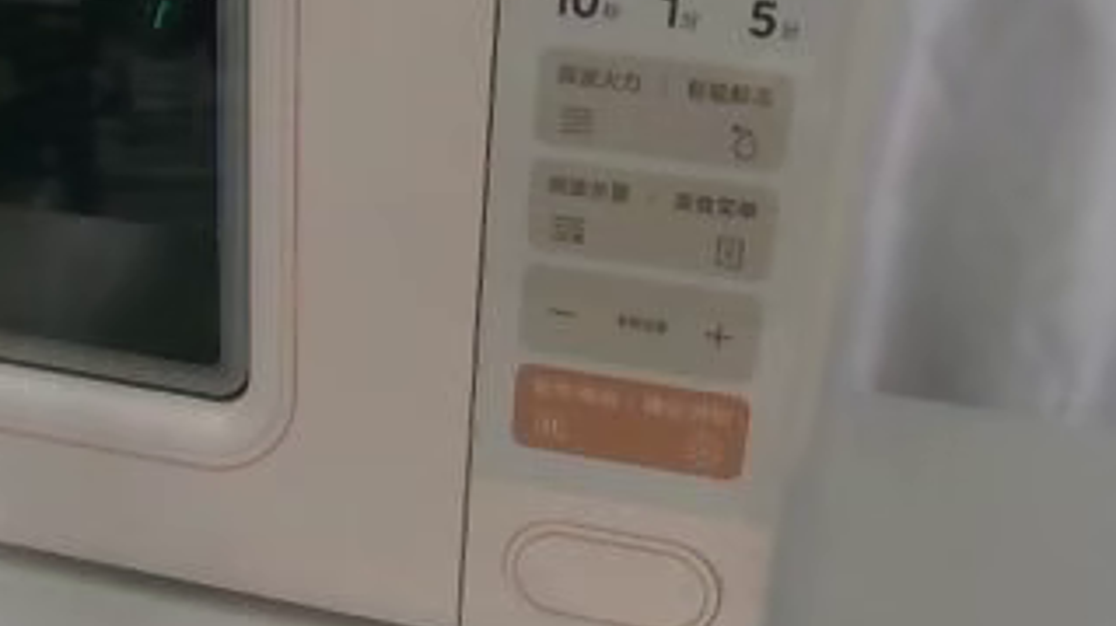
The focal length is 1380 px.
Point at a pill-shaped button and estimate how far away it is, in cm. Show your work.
Position in the image: (617, 585)
Opposite edges: (510, 562), (717, 597)
Size in pixels = √((717 - 510)² + (597 - 562)²) = 210 px
True size ≈ 5.5 cm
Distance = focal length × true size / size in pixels = 1380 × 5.5 / 210 = 36.1 cm
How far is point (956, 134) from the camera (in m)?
0.63
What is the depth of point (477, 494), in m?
0.36
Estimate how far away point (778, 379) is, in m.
0.33
